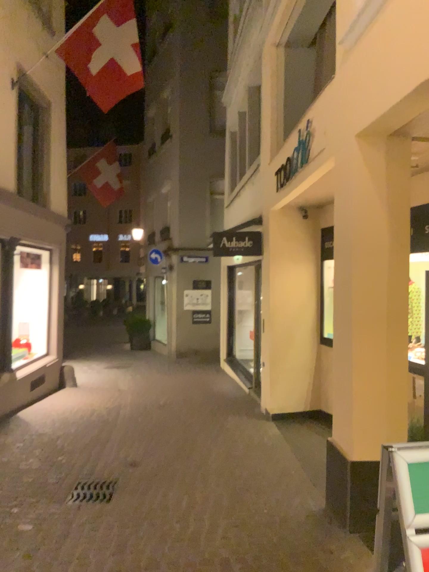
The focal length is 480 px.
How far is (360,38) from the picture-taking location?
10.3 ft

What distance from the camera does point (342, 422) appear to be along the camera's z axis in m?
3.44

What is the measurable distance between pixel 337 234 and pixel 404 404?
4.16 ft

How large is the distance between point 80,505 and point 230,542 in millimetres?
1369

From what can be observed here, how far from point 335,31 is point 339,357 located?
8.15ft

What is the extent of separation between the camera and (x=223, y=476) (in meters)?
4.36

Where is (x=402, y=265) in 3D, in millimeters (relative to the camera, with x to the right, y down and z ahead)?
(1284, -94, 3264)

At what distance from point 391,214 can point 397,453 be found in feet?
7.72

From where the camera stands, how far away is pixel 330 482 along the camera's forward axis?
11.8ft

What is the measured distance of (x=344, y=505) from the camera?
3406 mm

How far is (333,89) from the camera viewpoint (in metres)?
3.73

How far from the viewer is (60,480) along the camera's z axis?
14.3ft

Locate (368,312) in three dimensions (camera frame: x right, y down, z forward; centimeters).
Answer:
(106, 23, 329)

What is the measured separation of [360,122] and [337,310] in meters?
1.25

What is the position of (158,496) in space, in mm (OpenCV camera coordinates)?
(-451, 1774, 3934)

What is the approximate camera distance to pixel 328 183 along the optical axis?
13.3ft

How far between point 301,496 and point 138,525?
1323mm

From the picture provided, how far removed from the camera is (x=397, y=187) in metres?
3.26
